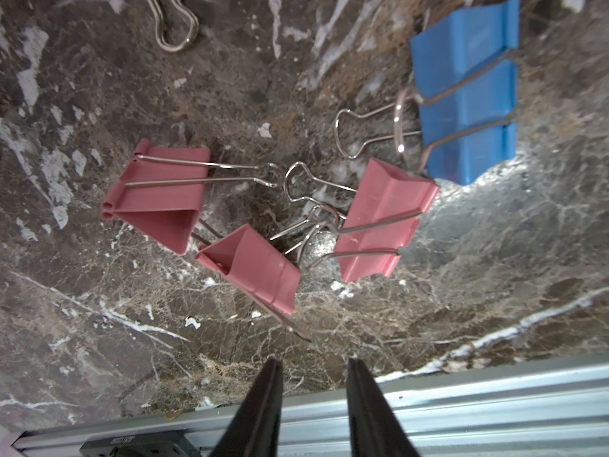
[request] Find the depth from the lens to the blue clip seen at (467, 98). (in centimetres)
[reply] 8.3
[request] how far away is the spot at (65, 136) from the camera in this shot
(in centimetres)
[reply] 15.8
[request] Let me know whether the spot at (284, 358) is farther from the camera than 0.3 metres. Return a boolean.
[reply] False
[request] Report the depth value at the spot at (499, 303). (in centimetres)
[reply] 13.4
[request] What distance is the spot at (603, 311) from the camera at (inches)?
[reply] 4.8
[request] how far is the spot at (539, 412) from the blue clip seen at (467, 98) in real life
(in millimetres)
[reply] 190
